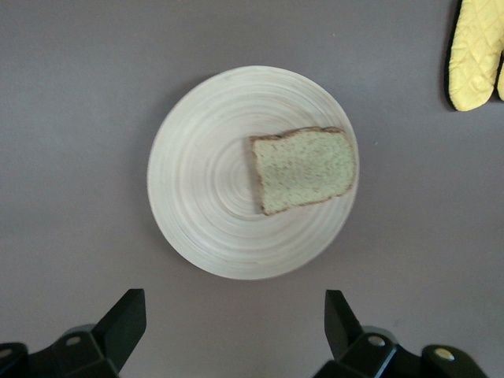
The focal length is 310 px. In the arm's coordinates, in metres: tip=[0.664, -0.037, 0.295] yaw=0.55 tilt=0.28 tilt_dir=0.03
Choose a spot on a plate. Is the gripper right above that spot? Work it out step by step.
Plate: at (201, 184)
Where the gripper would land: (199, 194)
Offset right in the image ≈ 0.005 m
Offset up in the image ≈ 0.014 m
Image right, in the arm's axes = (cos(yaw), sin(yaw)) = (cos(0.55), sin(0.55)) = (0.853, 0.523)
Image up, in the arm's axes = (-sin(yaw), cos(yaw)) = (-0.523, 0.853)
Move = offset right * image right + offset up * image up = 0.005 * (0.853, 0.523) + 0.014 * (-0.523, 0.853) = (-0.003, 0.015) m
Target = tip + move = (0.664, -0.037) + (-0.003, 0.015) = (0.661, -0.022) m
Distance to move = sqrt((-0.003)^2 + 0.015^2) = 0.015 m
Lined up (within 0.02 m)? 0.015 < 0.02, so yes
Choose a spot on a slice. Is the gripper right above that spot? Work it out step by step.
Slice: at (305, 165)
Where the gripper would land: (199, 194)
Offset right in the image ≈ 0.150 m
Offset up in the image ≈ 0.035 m
Image right, in the arm's axes = (cos(yaw), sin(yaw)) = (cos(0.55), sin(0.55)) = (0.853, 0.523)
Image up, in the arm's axes = (-sin(yaw), cos(yaw)) = (-0.523, 0.853)
Move = offset right * image right + offset up * image up = 0.150 * (0.853, 0.523) + 0.035 * (-0.523, 0.853) = (0.110, 0.108) m
Target = tip + move = (0.664, -0.037) + (0.110, 0.108) = (0.774, 0.071) m
Distance to move = sqrt(0.110^2 + 0.108^2) = 0.154 m
Lined up (within 0.02 m)? 0.154 >= 0.02, so no
